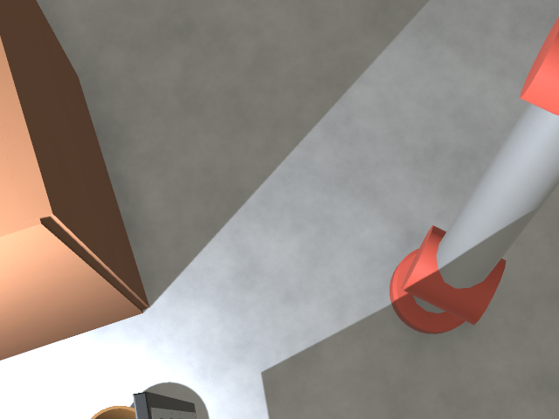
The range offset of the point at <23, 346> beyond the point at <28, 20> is 21.9cm.
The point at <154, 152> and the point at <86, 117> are 9.3cm apart.
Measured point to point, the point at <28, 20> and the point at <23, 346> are 37.2cm apart.
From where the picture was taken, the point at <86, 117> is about 104.3cm away.
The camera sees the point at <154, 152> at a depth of 110.0cm.
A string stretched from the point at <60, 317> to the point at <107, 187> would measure 17.1cm.
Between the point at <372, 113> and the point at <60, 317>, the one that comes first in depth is the point at <60, 317>.
